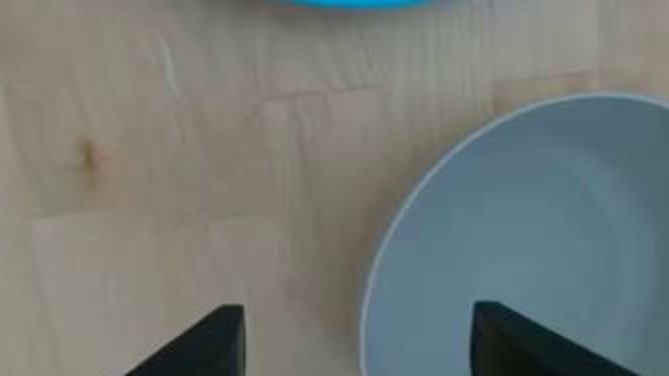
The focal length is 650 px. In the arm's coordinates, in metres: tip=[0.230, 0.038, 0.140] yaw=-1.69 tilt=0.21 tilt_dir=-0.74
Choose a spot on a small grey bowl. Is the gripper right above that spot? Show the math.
Small grey bowl: pixel (572, 301)
Spot straight below the gripper: (279, 198)
Gap right in the image ≈ 0.124 m
Gap up in the image ≈ -0.047 m
Image right, in the arm's axes = (cos(yaw), sin(yaw)) = (cos(-1.69), sin(-1.69)) = (-0.119, -0.993)
Image up, in the arm's axes = (-sin(yaw), cos(yaw)) = (0.993, -0.119)
Move = gap right · image right + gap up · image up = 0.124 · (-0.119, -0.993) + (-0.047) · (0.993, -0.119) = (-0.061, -0.118) m
Target = tip + move = (0.230, 0.038) + (-0.061, -0.118) = (0.169, -0.080) m
Length of the move = √((-0.061)² + (-0.118)²) = 0.133 m
Lined up (within 0.02 m)? 0.133 ≥ 0.02, so no
